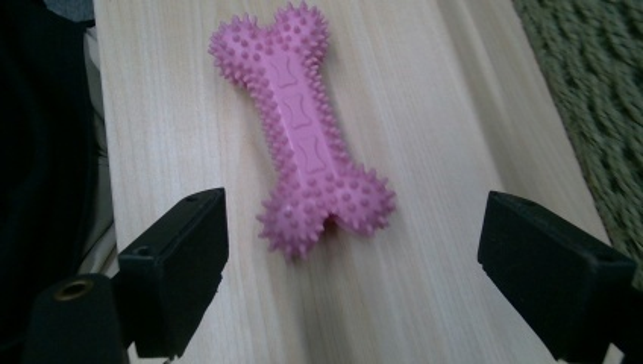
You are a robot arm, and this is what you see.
Determine the distance from the pink bone toy seen at [304, 137] to the point at [395, 158]. (in cm)
Answer:
5.3cm
Tell me the distance from the camera to the pink bone toy seen at [304, 137]. (in cm)
Answer:
14.2cm
Along the viewing direction, how far away is the point at [337, 258] in cm?
Answer:
15.6cm
Work out whether the point at [122, 282] or the point at [173, 47] is the more distant one.
Answer:
the point at [173, 47]
Q: distance between the point at [407, 279] and the point at [122, 282] in cm?
Answer:
12.3cm
In this picture, how far from the camera is the point at [395, 158] in cm?
Answer:
16.9cm
how far away is the point at [381, 337] from the camera in this shot
(in cm)
Answer:
14.8cm
